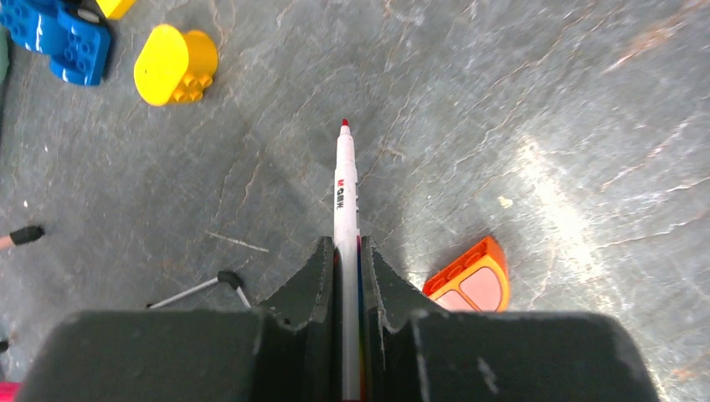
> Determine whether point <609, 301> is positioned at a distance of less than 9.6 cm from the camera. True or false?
false
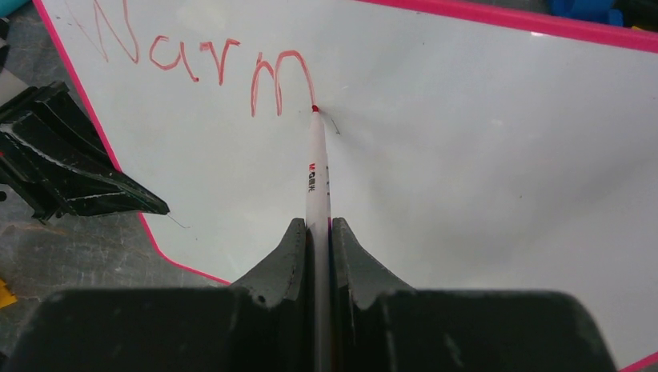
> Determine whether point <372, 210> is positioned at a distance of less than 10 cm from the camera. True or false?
false
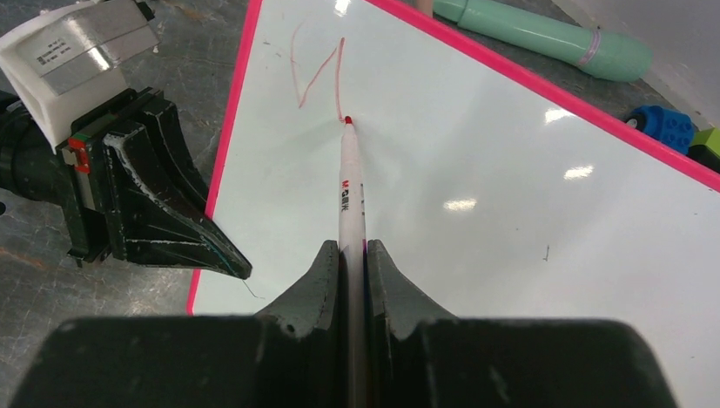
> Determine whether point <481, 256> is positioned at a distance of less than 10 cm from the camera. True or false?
false
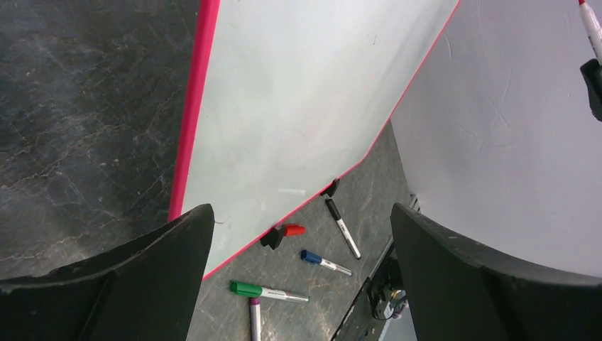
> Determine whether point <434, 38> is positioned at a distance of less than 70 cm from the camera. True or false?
true
